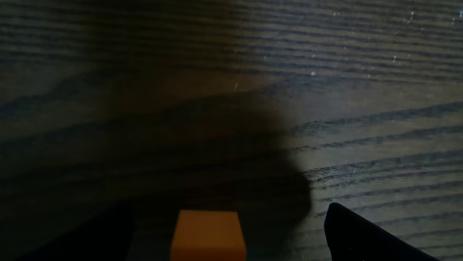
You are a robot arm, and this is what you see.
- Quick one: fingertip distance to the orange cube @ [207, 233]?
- 14 mm
